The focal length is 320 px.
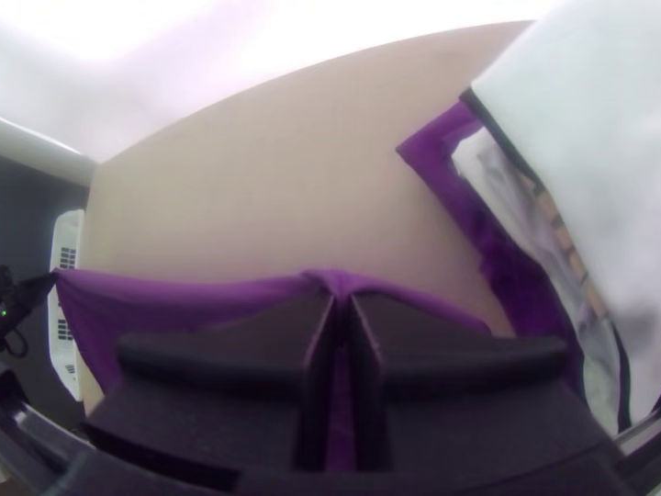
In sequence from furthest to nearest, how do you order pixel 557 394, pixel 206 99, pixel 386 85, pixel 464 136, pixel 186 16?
pixel 206 99, pixel 186 16, pixel 386 85, pixel 464 136, pixel 557 394

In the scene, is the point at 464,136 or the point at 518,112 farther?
the point at 464,136

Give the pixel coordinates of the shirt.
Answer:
(178,298)

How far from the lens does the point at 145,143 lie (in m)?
0.530

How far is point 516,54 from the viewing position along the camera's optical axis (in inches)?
3.90

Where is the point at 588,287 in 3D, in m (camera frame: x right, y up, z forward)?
(0.124, -0.024, 0.114)

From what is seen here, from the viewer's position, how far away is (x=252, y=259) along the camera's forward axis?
1.129 ft

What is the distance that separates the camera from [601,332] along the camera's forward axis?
11.8 centimetres

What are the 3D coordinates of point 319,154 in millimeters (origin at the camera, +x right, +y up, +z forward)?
(-12, 97, 321)

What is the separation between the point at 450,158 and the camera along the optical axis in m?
0.212

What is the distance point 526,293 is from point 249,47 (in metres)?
0.530

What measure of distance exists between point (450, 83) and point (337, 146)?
13.3 centimetres

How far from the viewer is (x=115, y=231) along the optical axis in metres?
0.540

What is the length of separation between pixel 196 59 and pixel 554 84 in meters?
0.585

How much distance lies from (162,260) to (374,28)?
0.467 metres

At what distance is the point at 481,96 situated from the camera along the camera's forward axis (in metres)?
0.123

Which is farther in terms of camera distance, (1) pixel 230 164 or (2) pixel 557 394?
(1) pixel 230 164

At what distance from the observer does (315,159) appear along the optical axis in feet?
1.058
